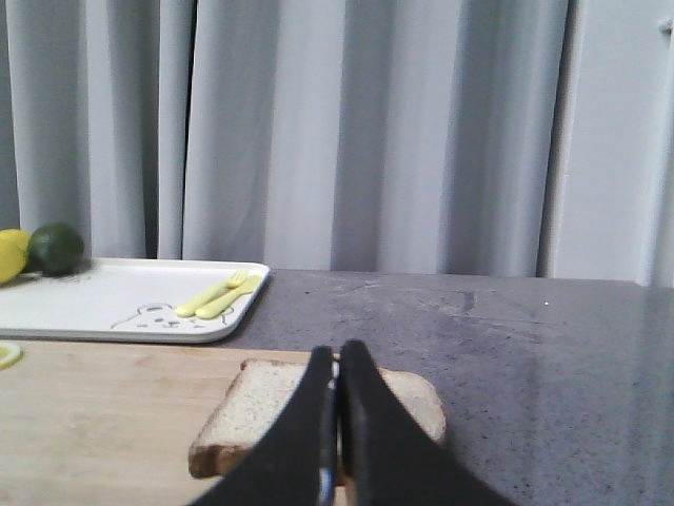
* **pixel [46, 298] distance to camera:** 59 centimeters
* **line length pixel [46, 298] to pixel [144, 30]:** 40 centimeters
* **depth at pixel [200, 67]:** 72 centimeters
